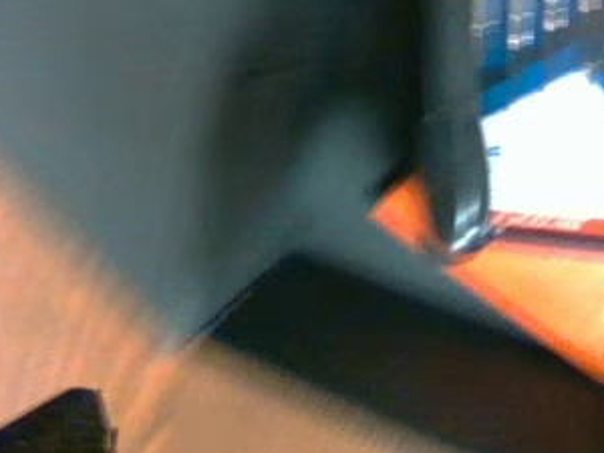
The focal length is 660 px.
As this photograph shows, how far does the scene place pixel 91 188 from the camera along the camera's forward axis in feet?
0.975

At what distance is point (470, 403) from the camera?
0.641 ft

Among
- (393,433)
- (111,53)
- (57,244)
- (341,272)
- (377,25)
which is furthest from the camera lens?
(57,244)

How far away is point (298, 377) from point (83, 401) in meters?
0.101

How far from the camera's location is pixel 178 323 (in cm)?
30.3

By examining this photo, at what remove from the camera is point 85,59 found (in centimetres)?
27.8

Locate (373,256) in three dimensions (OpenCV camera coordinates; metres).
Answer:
(0.028, 0.012, 0.253)

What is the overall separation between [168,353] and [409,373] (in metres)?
0.144

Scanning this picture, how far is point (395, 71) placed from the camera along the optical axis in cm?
22.8

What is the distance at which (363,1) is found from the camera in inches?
8.88

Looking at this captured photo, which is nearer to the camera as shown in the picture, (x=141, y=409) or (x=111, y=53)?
(x=111, y=53)

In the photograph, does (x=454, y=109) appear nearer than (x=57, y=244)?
Yes

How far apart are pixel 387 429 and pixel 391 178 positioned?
0.313ft

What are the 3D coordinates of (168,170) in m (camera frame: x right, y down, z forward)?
(-0.054, -0.024, 0.279)

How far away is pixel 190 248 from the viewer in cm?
28.7

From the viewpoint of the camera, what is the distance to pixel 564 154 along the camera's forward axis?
0.621 feet

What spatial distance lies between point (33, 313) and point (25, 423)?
26.7cm

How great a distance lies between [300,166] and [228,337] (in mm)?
81

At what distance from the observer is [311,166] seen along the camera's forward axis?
252 millimetres

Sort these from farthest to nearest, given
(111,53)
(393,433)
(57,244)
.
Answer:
1. (57,244)
2. (111,53)
3. (393,433)

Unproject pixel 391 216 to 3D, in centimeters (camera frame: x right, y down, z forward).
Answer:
(3.3, -0.4, 23.6)

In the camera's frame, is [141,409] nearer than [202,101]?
No

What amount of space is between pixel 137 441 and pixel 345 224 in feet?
0.540
